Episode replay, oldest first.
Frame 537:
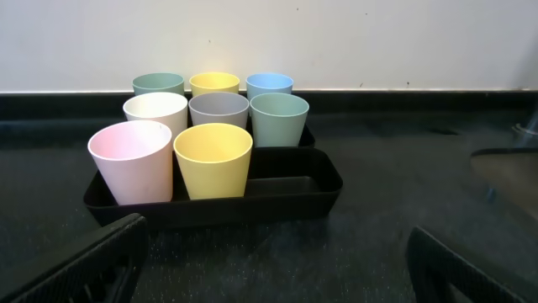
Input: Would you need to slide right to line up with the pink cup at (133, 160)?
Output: No.
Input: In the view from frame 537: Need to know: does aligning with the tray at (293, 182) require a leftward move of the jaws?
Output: No.
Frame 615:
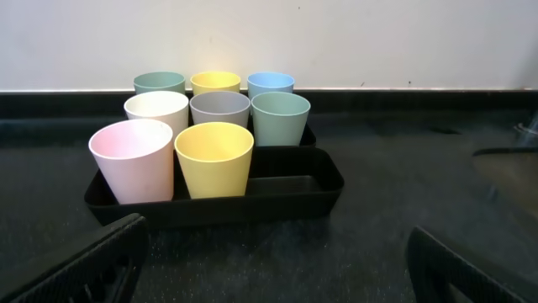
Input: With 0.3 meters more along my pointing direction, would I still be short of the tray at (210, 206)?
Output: No.
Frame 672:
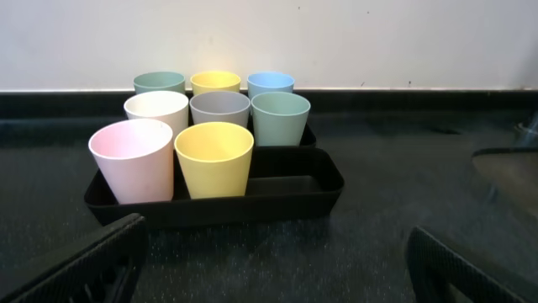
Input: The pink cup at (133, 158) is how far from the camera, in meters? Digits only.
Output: 0.235
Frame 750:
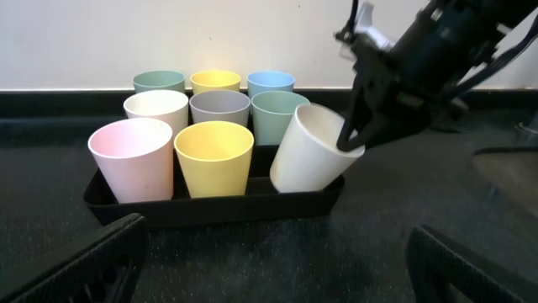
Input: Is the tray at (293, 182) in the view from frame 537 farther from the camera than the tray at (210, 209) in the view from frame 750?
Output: Yes.
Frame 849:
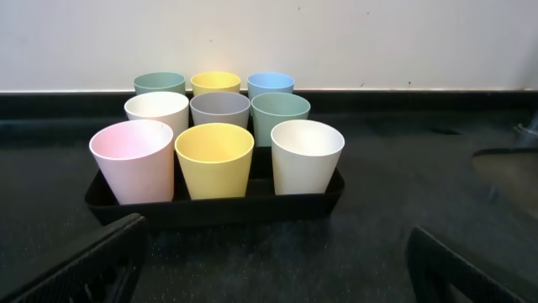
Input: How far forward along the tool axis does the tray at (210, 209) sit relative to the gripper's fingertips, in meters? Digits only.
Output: 0.140
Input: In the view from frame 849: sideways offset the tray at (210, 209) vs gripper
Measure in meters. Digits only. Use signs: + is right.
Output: -0.061
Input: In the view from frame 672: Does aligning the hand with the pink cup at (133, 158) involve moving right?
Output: No.
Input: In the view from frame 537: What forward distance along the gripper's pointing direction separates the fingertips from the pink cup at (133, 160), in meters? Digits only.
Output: 0.130
